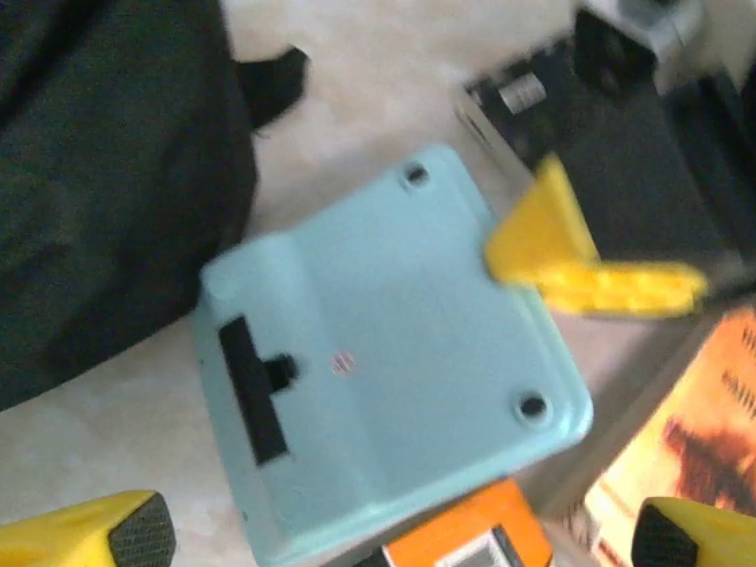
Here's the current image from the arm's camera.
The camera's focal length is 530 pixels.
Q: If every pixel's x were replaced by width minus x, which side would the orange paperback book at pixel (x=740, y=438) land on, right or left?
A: Left
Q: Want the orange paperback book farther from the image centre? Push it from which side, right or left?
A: Left
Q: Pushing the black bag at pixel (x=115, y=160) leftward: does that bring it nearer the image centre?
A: No
